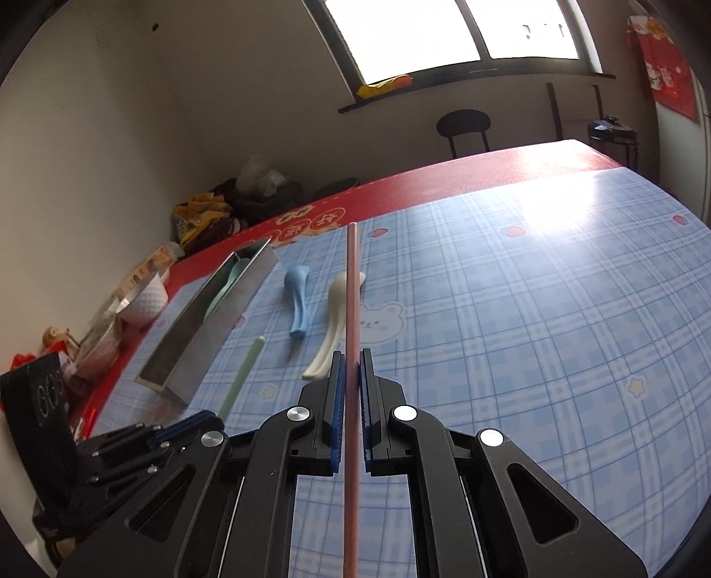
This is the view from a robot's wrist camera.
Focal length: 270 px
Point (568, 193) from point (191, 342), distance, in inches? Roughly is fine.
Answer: 20 in
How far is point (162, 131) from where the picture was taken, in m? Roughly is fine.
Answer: 0.93 m
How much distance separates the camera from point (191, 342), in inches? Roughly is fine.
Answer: 10 in
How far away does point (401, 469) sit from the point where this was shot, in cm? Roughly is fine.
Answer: 6 cm
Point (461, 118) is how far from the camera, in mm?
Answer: 917 mm
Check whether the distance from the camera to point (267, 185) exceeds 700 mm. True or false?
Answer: true
